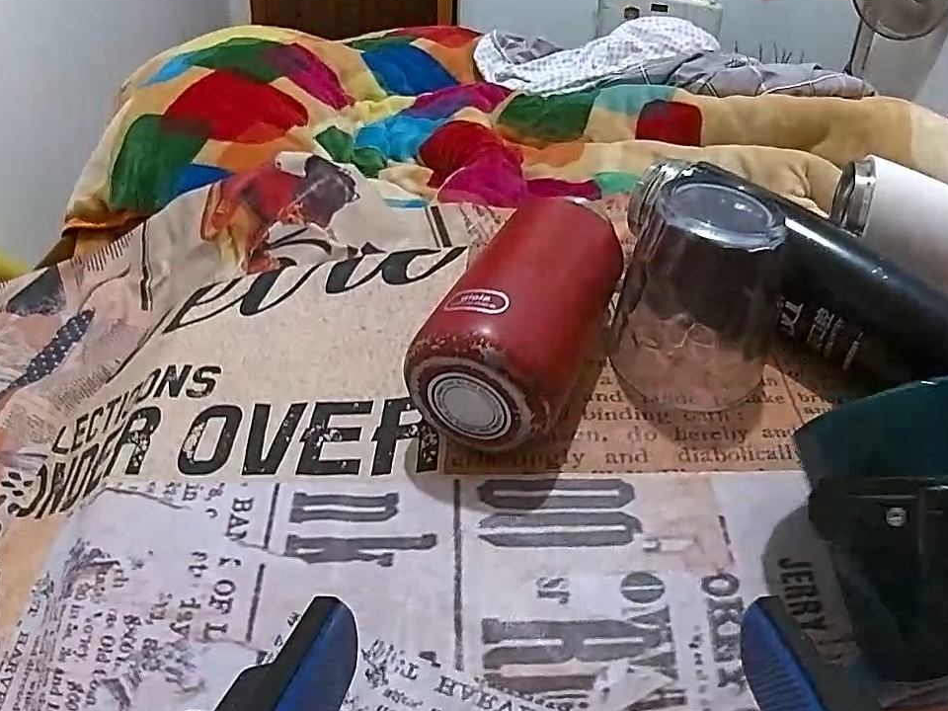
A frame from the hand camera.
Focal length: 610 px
1. Hey, how wide's the red bottle at column 496, row 361? Roughly is fine.
About 5 cm across.
2. Estimate how far the red bottle at column 496, row 361 lies from the colourful blanket at column 402, row 108 in the physical scene. Roughly is fine.
Roughly 74 cm in a straight line.
3. closer one? the colourful blanket at column 402, row 108 / the red bottle at column 496, row 361
Pretty sure it's the red bottle.
